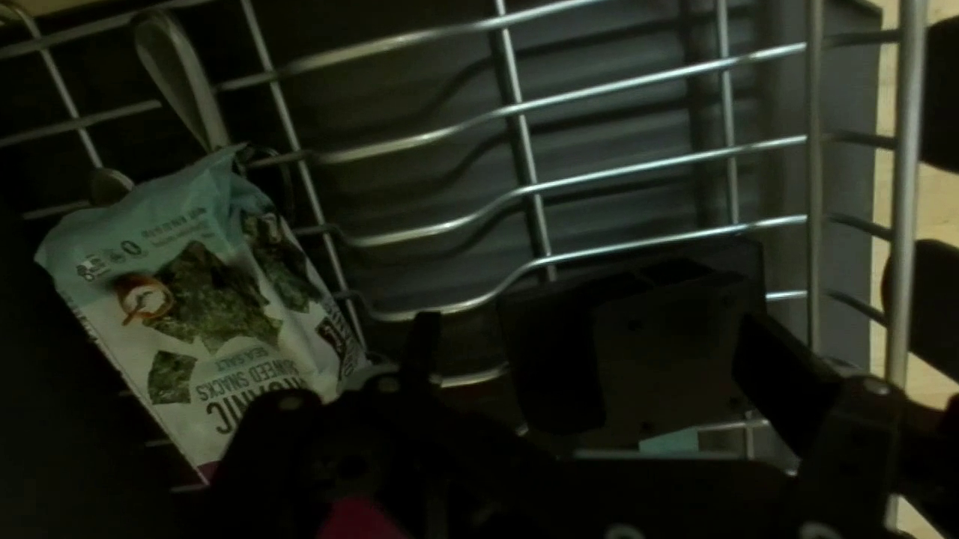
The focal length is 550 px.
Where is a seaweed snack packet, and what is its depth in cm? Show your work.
Position in the image: (195, 284)
Edge pixels: (112, 365), (298, 243)
Size in the image = sqrt((298 - 112)**2 + (365 - 243)**2) = 222 px
Real size ~ 8.4 cm
Distance = focal length * real size / size in the image = 550 * 8.4 / 222 = 20.8 cm
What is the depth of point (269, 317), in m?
0.182
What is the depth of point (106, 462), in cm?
25.5
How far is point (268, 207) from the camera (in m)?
0.209
